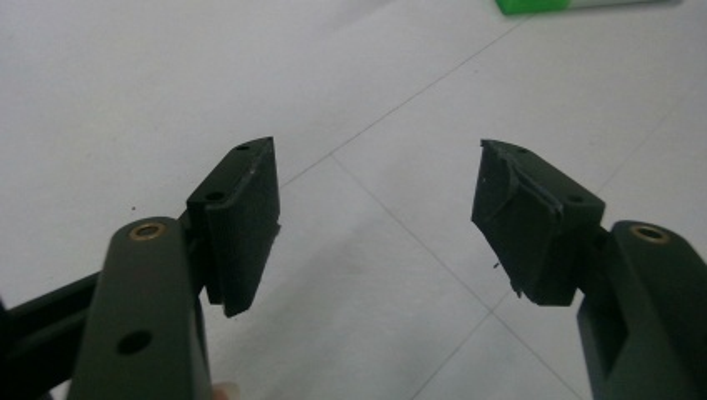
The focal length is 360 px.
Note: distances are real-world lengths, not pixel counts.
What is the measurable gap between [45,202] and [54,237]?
0.018 m

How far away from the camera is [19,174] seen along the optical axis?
0.154 m

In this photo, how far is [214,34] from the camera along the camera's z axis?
0.201m

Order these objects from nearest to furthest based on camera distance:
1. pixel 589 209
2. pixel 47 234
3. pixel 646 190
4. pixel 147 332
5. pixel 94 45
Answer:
pixel 147 332
pixel 589 209
pixel 47 234
pixel 646 190
pixel 94 45

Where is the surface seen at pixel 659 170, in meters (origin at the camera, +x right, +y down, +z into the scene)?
(0.143, -0.014, 0.168)

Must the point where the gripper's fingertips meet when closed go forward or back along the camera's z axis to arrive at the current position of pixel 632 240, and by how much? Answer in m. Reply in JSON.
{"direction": "back", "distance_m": 0.038}

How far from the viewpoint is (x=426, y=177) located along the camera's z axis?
0.527ft

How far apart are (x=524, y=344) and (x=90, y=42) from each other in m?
0.254

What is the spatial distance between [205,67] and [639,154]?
0.722ft

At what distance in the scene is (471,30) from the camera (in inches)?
8.27

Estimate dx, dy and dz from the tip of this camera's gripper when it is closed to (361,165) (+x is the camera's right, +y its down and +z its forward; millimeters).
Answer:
(-1, -11, 55)

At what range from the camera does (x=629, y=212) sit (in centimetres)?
15.6

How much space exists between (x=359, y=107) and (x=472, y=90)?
0.060 m

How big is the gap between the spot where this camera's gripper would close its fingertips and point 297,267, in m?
0.051

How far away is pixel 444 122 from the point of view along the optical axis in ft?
0.579

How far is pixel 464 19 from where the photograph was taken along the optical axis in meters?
0.215

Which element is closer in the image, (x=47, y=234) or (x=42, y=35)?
(x=47, y=234)

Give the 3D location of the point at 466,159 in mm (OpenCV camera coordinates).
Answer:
(52, -19, 166)

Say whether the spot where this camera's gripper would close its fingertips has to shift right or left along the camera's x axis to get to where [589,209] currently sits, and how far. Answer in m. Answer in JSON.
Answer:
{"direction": "right", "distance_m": 0.044}

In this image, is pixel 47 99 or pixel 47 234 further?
pixel 47 99

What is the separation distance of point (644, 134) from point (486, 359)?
142mm

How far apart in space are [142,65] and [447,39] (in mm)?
166

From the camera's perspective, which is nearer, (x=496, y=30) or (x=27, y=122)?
(x=27, y=122)

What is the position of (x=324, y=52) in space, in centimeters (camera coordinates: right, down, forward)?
(-1.6, -8.1, 19.7)

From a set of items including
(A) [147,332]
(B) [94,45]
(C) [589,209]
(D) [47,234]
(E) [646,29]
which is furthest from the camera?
(E) [646,29]

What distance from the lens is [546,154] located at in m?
0.169

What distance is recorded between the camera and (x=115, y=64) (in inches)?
7.39
